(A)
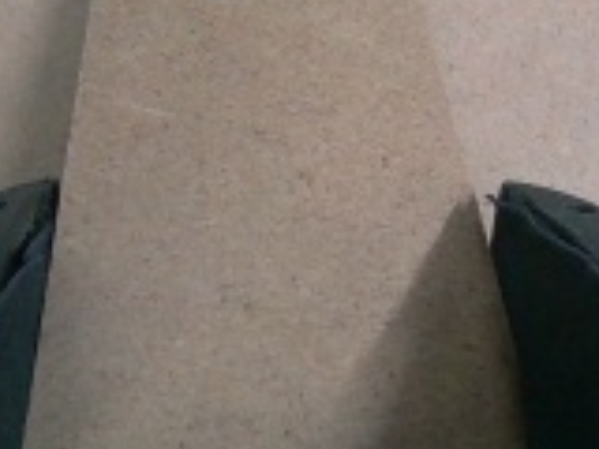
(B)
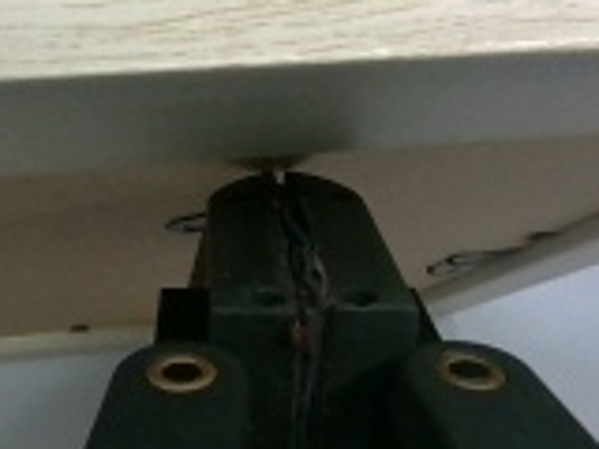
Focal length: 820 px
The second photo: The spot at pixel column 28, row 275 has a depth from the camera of 17.5 cm.
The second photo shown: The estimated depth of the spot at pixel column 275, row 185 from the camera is 10.7 cm.
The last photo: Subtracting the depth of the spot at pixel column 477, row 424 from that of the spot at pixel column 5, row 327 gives 15.9 cm.
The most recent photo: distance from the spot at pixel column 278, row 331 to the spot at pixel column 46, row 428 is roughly 17.0 cm
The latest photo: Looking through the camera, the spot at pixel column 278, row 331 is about 7.9 cm away.
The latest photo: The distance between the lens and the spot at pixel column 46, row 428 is 22.6 cm.
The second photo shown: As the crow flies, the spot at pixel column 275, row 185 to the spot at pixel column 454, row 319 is 17.9 cm.
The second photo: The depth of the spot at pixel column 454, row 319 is 27.4 cm.
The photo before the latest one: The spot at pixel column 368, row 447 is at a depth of 8.2 cm.
